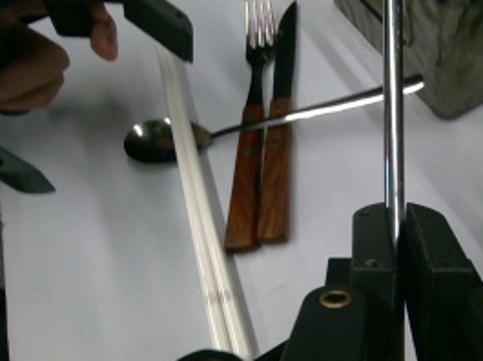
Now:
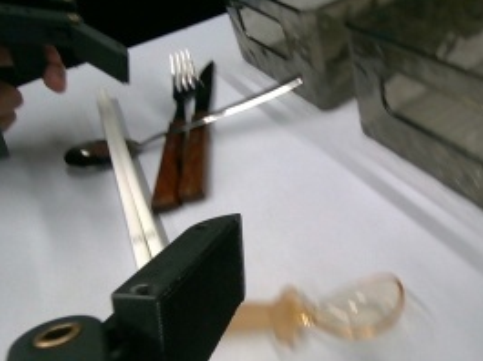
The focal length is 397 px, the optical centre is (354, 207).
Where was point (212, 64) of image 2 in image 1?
[294, 6]
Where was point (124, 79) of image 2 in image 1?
[188, 59]
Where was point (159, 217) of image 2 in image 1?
[234, 262]
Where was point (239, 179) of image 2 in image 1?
[329, 217]
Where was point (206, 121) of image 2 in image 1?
[290, 119]
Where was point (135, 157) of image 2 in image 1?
[204, 153]
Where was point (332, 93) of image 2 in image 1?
[458, 103]
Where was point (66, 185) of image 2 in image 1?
[127, 178]
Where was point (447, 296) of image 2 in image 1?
out of view
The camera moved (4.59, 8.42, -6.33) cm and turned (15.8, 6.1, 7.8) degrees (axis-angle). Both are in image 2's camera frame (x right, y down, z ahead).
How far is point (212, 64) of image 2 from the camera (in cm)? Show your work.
Match in image 1: (294, 6)
Lens distortion: small
Without the rotation = (294, 6) rotated by (-15.8, -6.1, -7.8) degrees = (239, 138)
Parallax in y = 138 - 64 = 74 px
Pixels from centre = 138 - 207 = -69 px
Depth = (focal length × move down - pixels from centre × move ahead) / parallax = (397 × 8.42 - (-69) × (-6.33)) / 74 = (3342.74 - 436.77) / 74 = 2905.97 / 74 = 39.3 cm
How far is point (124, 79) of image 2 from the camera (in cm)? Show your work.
Match in image 1: (188, 59)
Lens distortion: small
Without the rotation = (188, 59) rotated by (-15.8, -6.1, -7.8) degrees = (135, 196)
Parallax in y = 196 - 79 = 117 px
Pixels from centre = 196 - 207 = -11 px
Depth = (focal length × move down - pixels from centre × move ahead) / parallax = (397 × 8.42 - (-11) × (-6.33)) / 117 = (3342.74 - 69.63) / 117 = 3273.11 / 117 = 28.0 cm
